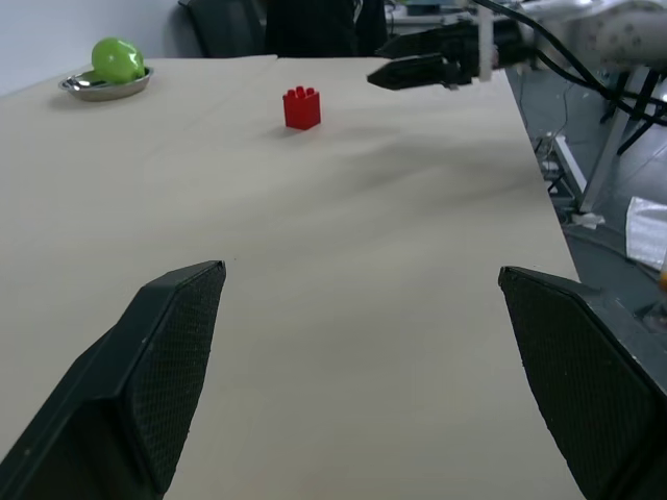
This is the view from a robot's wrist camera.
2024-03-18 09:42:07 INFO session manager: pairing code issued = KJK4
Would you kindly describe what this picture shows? A pale tabletop is seen between two dark gripper fingers, with a red toy block, a green round object in a metal dish, and another robot arm's gripper reaching in from the right.
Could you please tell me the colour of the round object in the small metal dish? Bright green
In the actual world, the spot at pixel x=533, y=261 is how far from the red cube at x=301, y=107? 12 in
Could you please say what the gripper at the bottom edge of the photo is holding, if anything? Nothing; it is open and empty
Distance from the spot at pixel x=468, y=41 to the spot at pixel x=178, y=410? 16 in
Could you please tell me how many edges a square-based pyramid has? A square-based pyramid has eight edges.
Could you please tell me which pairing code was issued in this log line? KJK4
